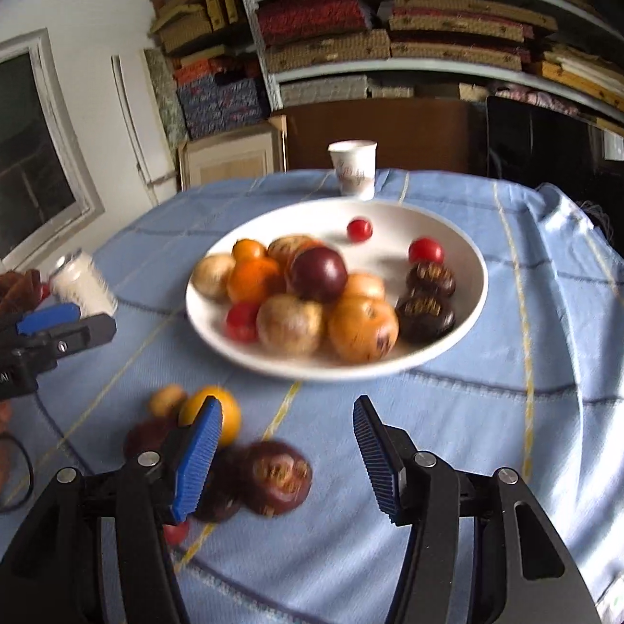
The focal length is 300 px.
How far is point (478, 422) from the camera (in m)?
0.145
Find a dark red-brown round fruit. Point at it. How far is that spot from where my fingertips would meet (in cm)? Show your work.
Where the fingertips would meet: pixel (291, 408), depth ≈ 12.9 cm
Dark red-brown round fruit: pixel (317, 274), depth ≈ 18.3 cm
Ahead = object depth − fingertip depth = 18.3 − 12.9 = 5.4 cm
Right of the fingertips ≈ 1.7 cm
Down from the fingertips ≈ -7.0 cm
Straight-line distance = √(ahead² + right² + down²) = √(5.4² + 1.7² + (-7.0)²) = 9.0 cm
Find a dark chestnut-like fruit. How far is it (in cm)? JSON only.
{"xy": [275, 473], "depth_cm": 12.6}
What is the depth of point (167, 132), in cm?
128.6
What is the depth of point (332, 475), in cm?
14.6
